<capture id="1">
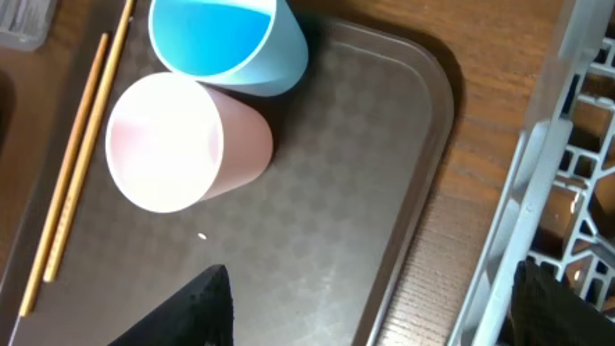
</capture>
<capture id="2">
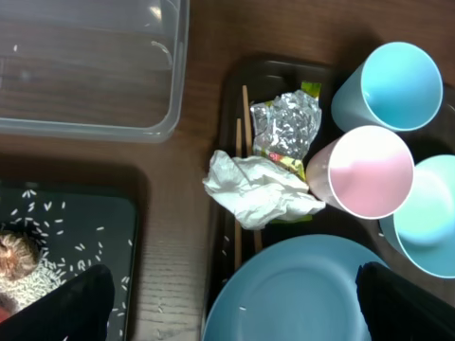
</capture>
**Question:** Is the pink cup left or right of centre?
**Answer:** right

